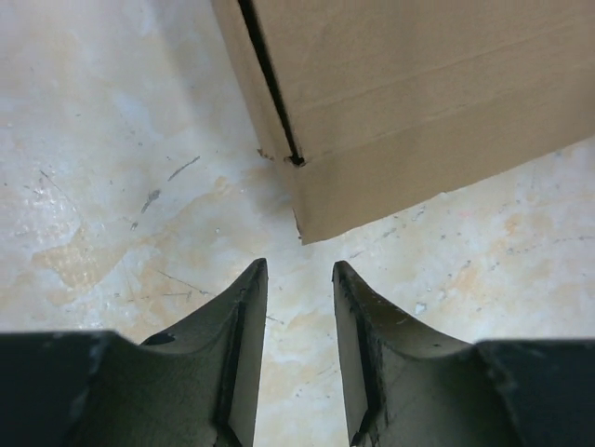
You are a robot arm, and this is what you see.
Query: The point at (569,182) and the point at (236,241): which is further from the camera?
[A] the point at (236,241)
[B] the point at (569,182)
Result: B
Query: How much distance separates the camera from the point at (182,74)?
[A] 17 centimetres
[B] 73 centimetres
[C] 35 centimetres
[D] 150 centimetres
Result: A
Query: What distance separates the point at (301,148) from the camera?
[A] 23 centimetres
[B] 13 centimetres
Result: B
Query: Estimate how far the point at (301,148) lies from the point at (571,218) in the physical scene.
[A] 23 centimetres
[B] 12 centimetres
[C] 43 centimetres
[D] 79 centimetres
Result: A
Query: Depth order question: does the point at (287,352) come after the point at (240,88) going away from the camera?
[A] Yes
[B] No
Result: A
Query: Could you estimate how far the point at (571,218) is from the camera?
[A] 25 centimetres
[B] 18 centimetres
[C] 36 centimetres
Result: A
Query: How much distance lies between the point at (182,74) and the point at (236,241), point to point?
[A] 16 centimetres
[B] 9 centimetres
[C] 28 centimetres
Result: B
Query: Distance between the point at (240,88) and the point at (569,182) please
[A] 50 centimetres
[B] 110 centimetres
[C] 23 centimetres
[D] 240 centimetres
Result: C
